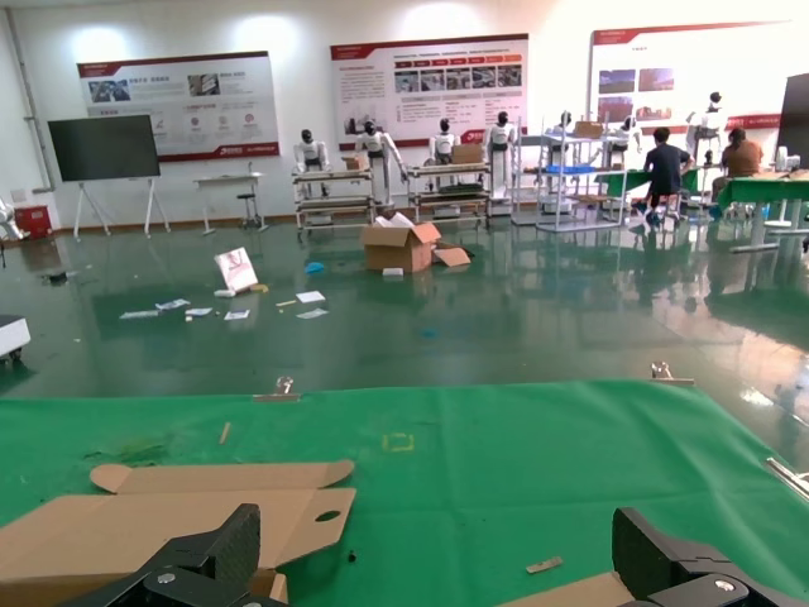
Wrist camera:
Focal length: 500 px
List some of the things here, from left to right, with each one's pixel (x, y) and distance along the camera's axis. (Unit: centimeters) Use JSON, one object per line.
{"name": "red box", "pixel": [34, 220], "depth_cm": 671.3}
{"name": "open cardboard box", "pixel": [68, 546], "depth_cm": 43.1}
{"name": "black display screen", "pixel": [116, 147], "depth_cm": 686.7}
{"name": "wall poster board", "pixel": [210, 106], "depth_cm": 704.3}
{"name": "white table", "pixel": [250, 178], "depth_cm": 732.1}
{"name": "humanoid robot", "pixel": [310, 154], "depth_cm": 694.1}
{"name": "white metal rack", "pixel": [311, 214], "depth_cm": 694.6}
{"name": "white paper sheet", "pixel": [316, 296], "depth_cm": 407.4}
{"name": "humanoid robot", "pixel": [378, 144], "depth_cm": 690.5}
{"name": "wall poster board", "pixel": [406, 87], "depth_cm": 706.7}
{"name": "flattened cardboard box", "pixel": [408, 249], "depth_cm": 423.9}
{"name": "white metal rack", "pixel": [420, 200], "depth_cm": 650.0}
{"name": "humanoid robot", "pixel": [499, 139], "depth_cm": 683.8}
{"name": "wall poster board", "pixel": [659, 75], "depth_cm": 655.7}
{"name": "humanoid robot", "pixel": [708, 125], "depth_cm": 639.7}

